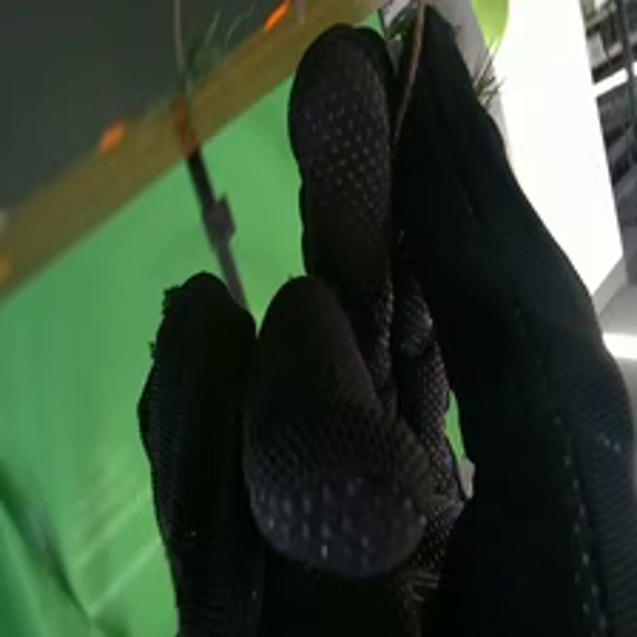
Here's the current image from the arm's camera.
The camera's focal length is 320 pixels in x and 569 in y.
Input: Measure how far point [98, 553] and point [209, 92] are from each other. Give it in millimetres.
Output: They're about 1221 millimetres apart.
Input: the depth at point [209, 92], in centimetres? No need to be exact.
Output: That's 31 centimetres.
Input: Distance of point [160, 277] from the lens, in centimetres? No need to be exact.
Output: It's 109 centimetres away.
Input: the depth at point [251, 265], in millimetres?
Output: Close to 1214 millimetres.
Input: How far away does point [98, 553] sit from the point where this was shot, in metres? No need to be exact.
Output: Roughly 1.13 metres from the viewpoint.
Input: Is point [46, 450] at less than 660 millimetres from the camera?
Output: no
